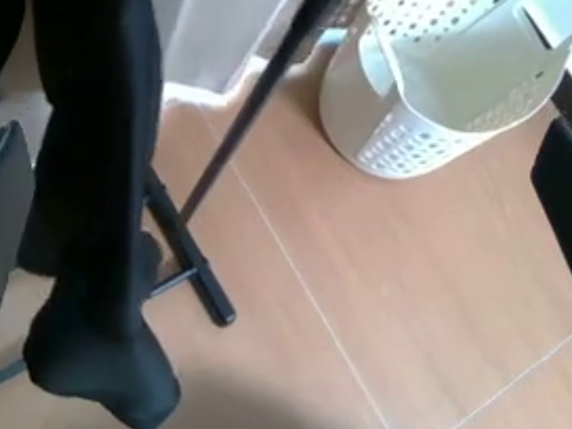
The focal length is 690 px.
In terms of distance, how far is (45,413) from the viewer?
1.125 metres

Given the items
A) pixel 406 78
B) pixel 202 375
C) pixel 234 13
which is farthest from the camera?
pixel 406 78

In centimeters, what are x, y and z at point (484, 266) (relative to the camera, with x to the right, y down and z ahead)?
(41.4, 10.6, 147.3)

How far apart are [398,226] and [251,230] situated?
1.037 feet

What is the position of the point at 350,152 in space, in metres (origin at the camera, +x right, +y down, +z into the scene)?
(0.126, -0.127, 1.385)

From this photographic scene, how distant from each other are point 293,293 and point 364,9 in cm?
53.8

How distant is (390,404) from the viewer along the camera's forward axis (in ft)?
4.331

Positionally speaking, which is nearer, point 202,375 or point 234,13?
point 234,13

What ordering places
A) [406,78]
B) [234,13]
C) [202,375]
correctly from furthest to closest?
[406,78] > [202,375] > [234,13]

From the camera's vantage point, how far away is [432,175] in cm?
149.1

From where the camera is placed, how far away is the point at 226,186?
4.413ft

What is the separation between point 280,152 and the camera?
1.400m

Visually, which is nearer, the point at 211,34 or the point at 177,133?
the point at 211,34

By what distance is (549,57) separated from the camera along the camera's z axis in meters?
1.276

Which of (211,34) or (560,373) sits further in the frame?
(560,373)

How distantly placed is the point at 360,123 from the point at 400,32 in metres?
0.273

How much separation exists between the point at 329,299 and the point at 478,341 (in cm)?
32.9

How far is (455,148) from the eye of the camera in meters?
1.255

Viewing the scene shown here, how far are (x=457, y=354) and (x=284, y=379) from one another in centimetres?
36.8

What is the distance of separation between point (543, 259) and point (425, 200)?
0.297 m

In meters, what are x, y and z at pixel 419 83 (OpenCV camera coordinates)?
(0.284, -0.285, 1.476)

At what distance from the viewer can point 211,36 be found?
3.410 ft

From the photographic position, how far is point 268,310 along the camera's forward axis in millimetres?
1289
